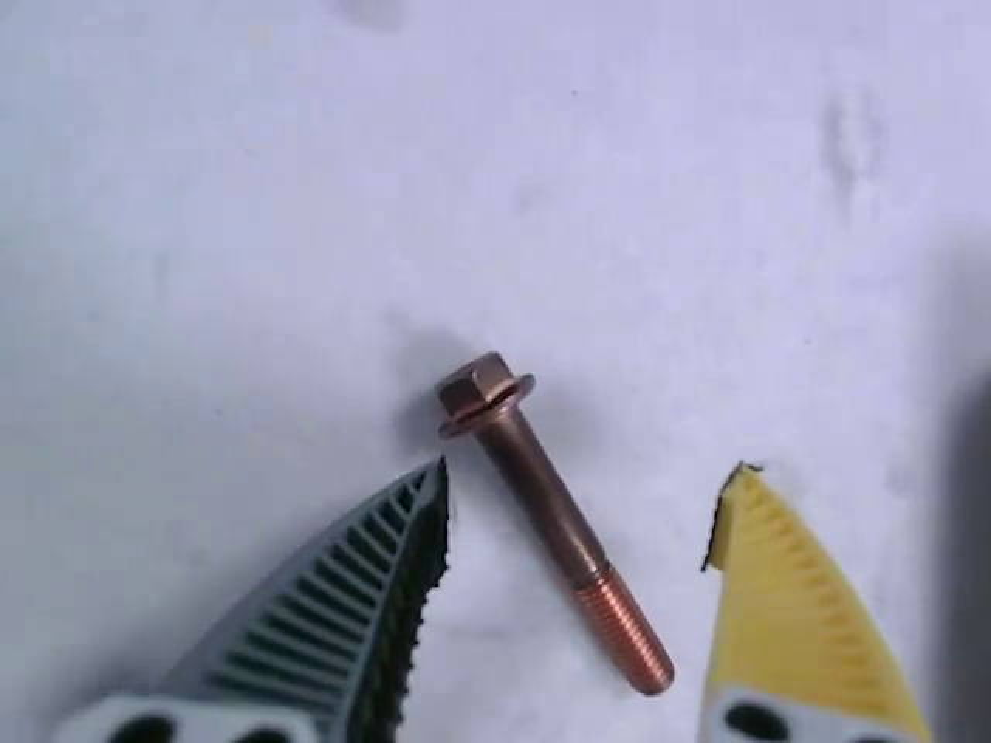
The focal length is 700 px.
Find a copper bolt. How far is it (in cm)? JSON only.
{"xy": [480, 395], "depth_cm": 12.8}
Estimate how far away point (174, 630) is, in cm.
12.5
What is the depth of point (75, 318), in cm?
12.6
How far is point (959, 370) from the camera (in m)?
0.165
